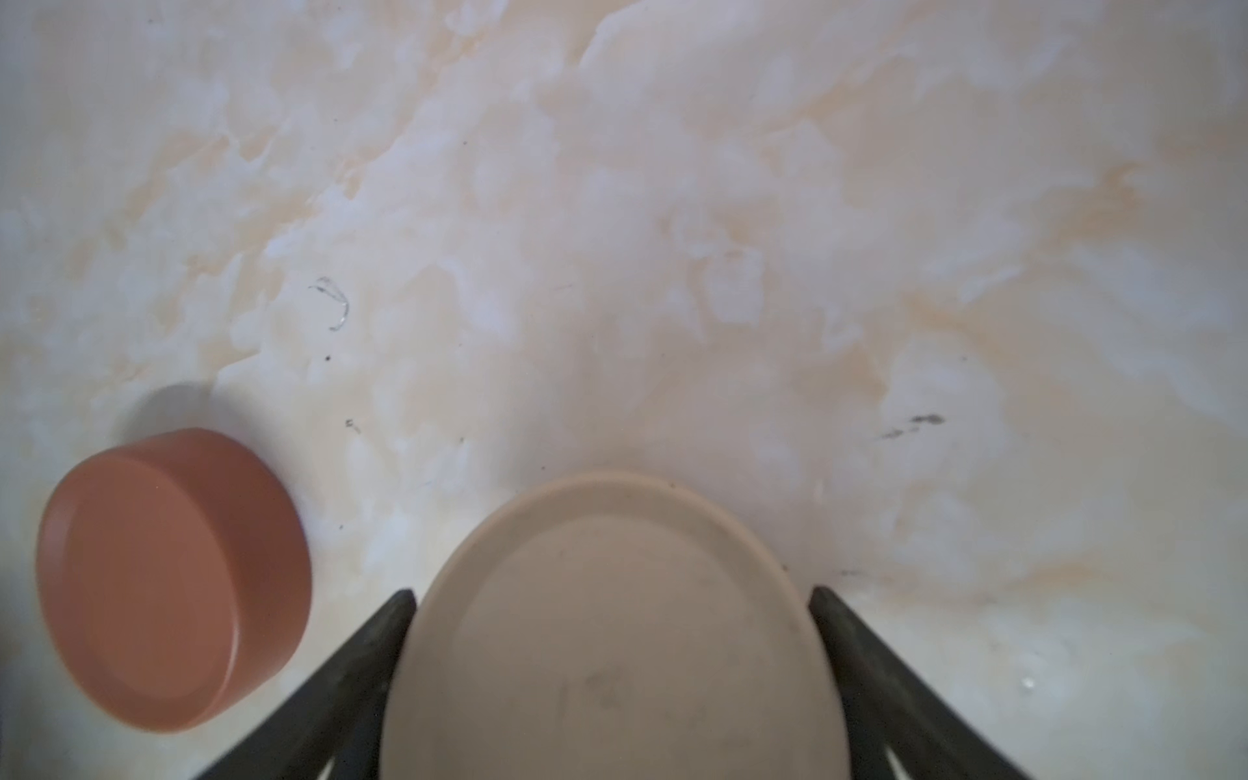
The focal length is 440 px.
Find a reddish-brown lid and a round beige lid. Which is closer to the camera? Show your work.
Reddish-brown lid: at (171, 564), depth ≈ 12.2 cm
Round beige lid: at (613, 645), depth ≈ 8.1 cm
Depths: 8.1 < 12.2
Answer: round beige lid
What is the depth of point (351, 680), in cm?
7.1
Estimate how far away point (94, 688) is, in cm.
13.3
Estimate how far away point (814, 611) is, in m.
0.090
